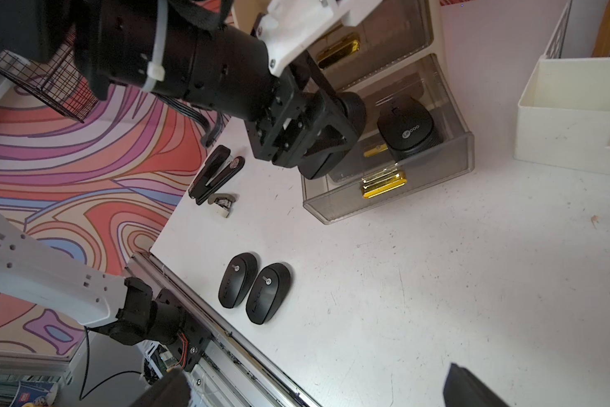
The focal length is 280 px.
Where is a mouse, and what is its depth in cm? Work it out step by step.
Position in the image: (273, 280)
Edges: (252, 287), (283, 299)
Size in pixels = sqrt((283 - 252)^2 + (299 - 287)^2) = 33 px
Actual size: about 5.5 cm
Depth = focal length * actual size / size in pixels = 280 * 5.5 / 33 = 46.7 cm
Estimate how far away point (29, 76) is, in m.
0.500
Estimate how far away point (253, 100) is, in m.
0.221
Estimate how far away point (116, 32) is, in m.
0.158
